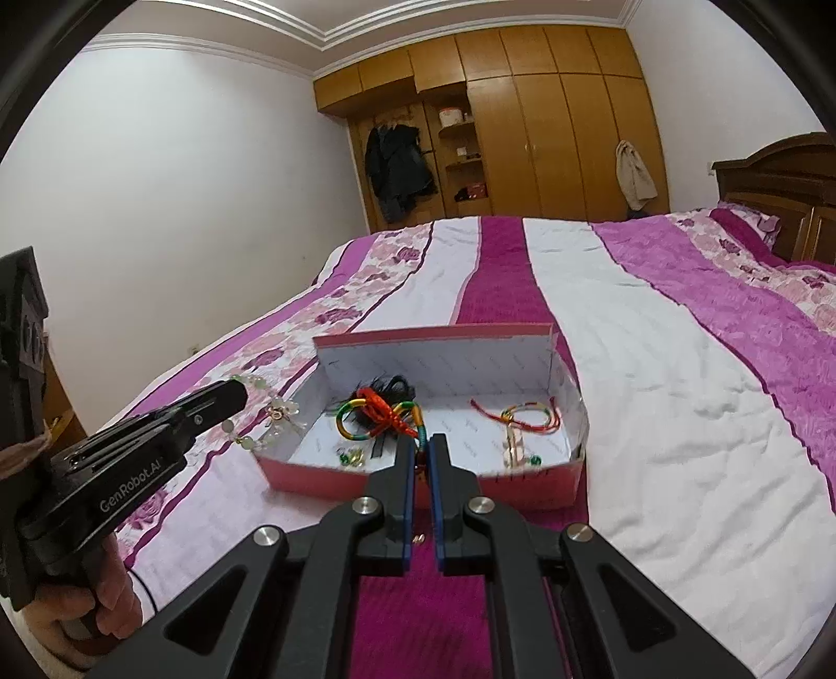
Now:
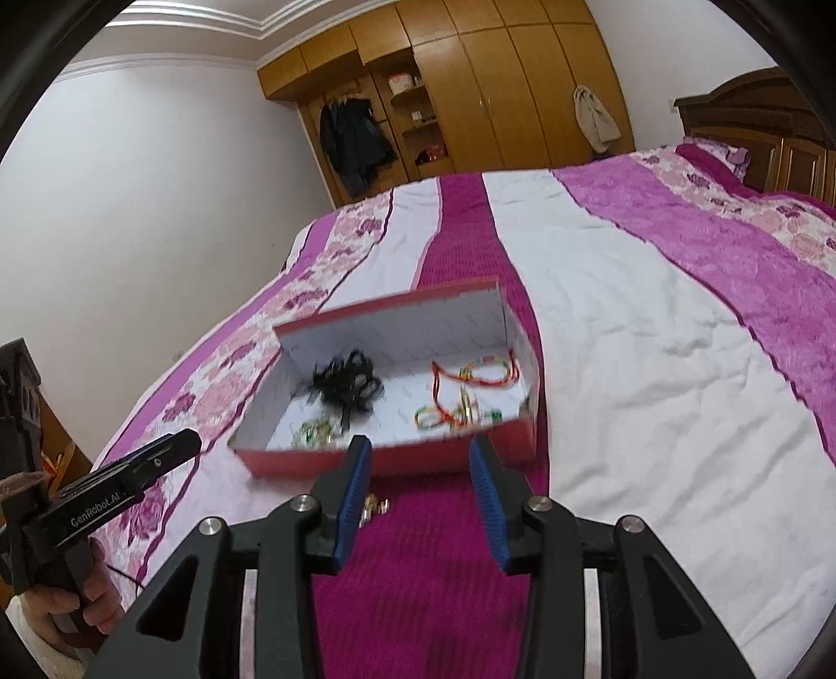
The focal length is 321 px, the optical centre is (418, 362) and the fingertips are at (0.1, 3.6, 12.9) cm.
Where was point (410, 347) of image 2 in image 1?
[452, 382]
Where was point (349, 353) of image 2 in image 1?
[391, 378]
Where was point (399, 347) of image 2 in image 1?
[441, 380]
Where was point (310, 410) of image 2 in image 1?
[341, 429]
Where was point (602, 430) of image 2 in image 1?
[638, 482]
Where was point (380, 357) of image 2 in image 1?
[420, 387]
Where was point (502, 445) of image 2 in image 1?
[550, 488]
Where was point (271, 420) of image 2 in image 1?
[297, 432]
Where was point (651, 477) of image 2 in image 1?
[681, 528]
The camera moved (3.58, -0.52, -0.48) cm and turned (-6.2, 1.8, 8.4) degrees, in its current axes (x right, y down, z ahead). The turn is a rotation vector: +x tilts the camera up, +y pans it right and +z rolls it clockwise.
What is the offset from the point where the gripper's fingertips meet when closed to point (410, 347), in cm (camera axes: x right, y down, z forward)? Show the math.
Match in image 1: (452, 382)
Lens distortion: small
Without the rotation = (452, 382) rotated by (6.2, -1.8, -8.4) degrees = (442, 343)
Disparity in x = 442 - 410 = 32 px
Pixels from centre = 442 - 418 = 24 px
Depth = (focal length * move right - pixels from centre * move ahead) / disparity = (321 * 3.58 - 24 * (-0.48)) / 32 = (1149.18 - (-11.52)) / 32 = 1160.7 / 32 = 36.3 cm
Right of the camera = (x - centre x) * depth / focal length = (410 - 418) * 36.3 / 321 = -0.9 cm
Down from the camera = (y - centre y) * depth / focal length = (347 - 362) * 36.3 / 321 = -1.7 cm
Offset = (right, down, depth) - fingertips = (-0.9, -1.7, 36.3) - (0.1, 3.6, 12.9) = (-1.0, -5.3, 23.4) cm
Between the fingers? no
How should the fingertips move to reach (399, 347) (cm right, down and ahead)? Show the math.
Match in image 1: (441, 380)
Lens distortion: small
Without the rotation = (441, 380) rotated by (6.2, -1.8, -8.4) degrees = (431, 343)
Disparity in x = 431 - 399 = 32 px
Pixels from centre = 431 - 418 = 13 px
Depth = (focal length * move right - pixels from centre * move ahead) / disparity = (321 * 3.58 - 13 * (-0.48)) / 32 = (1149.18 - (-6.24)) / 32 = 1155.42 / 32 = 36.1 cm
Right of the camera = (x - centre x) * depth / focal length = (399 - 418) * 36.1 / 321 = -2.1 cm
Down from the camera = (y - centre y) * depth / focal length = (347 - 362) * 36.1 / 321 = -1.7 cm
Offset = (right, down, depth) - fingertips = (-2.1, -1.7, 36.1) - (0.1, 3.6, 12.9) = (-2.2, -5.3, 23.2) cm
Between the fingers? no
